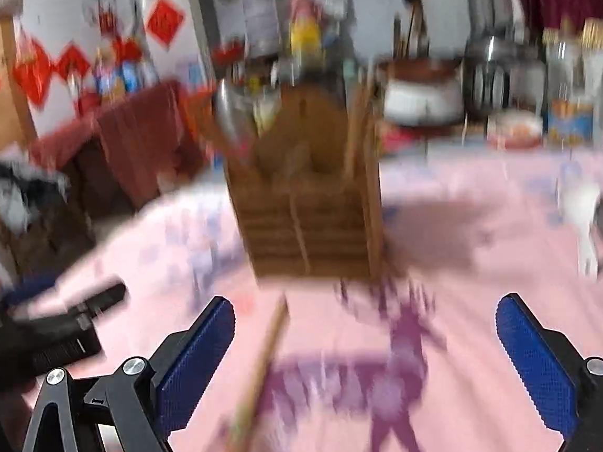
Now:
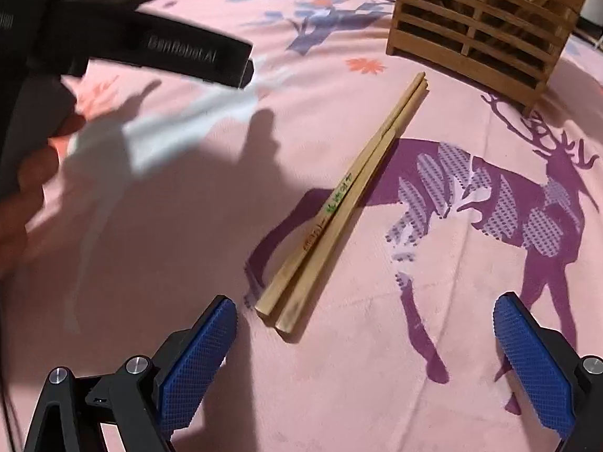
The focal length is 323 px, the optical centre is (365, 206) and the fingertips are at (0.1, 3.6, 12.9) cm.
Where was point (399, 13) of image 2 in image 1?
[251, 247]
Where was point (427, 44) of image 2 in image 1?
[280, 264]
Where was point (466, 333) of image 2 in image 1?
out of view
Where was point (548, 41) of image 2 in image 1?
[363, 222]
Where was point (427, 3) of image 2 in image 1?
[265, 232]
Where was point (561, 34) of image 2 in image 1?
[368, 214]
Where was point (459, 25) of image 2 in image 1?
[293, 241]
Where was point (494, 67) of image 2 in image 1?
[333, 261]
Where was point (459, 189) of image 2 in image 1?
[316, 394]
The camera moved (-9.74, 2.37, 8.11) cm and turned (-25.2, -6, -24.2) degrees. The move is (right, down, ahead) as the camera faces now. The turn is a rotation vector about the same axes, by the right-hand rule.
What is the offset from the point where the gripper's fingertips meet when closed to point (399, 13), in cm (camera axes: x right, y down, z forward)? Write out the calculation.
Match in image 1: (251, 247)
Lens distortion: too large to triangulate
Depth ≈ 24.2 cm
Right of the camera ≈ 2.9 cm
Down from the camera ≈ -16.6 cm
From the fingertips = (right, down, depth) - fingertips = (2.9, -16.6, 24.2) - (0.1, 3.6, 12.9) = (2.8, -20.2, 11.3) cm
Between the fingers? no
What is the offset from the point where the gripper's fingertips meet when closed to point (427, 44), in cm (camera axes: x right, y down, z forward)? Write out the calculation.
Match in image 1: (280, 264)
Lens distortion: too large to triangulate
Depth ≈ 24.9 cm
Right of the camera ≈ 5.3 cm
Down from the camera ≈ -14.0 cm
From the fingertips = (right, down, depth) - fingertips = (5.3, -14.0, 24.9) - (0.1, 3.6, 12.9) = (5.2, -17.6, 12.0) cm
Between the fingers? no
